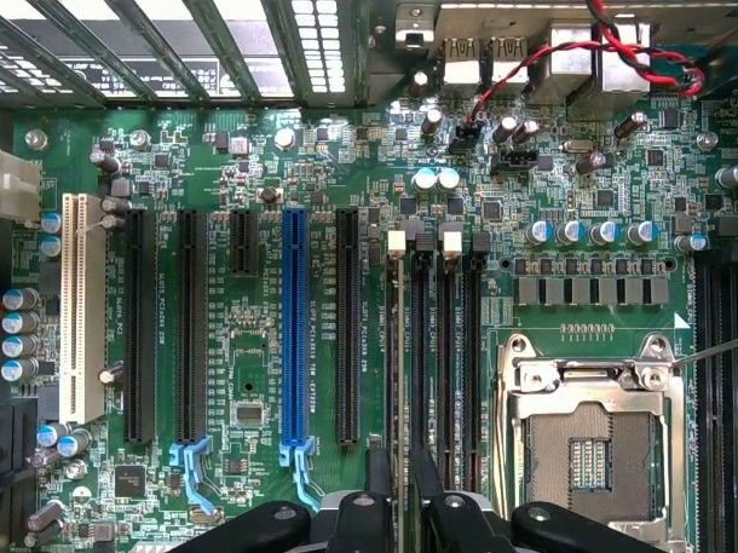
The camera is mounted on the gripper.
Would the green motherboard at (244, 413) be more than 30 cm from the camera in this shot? no
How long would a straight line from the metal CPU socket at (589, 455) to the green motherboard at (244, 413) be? 14 cm
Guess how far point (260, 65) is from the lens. 20 cm
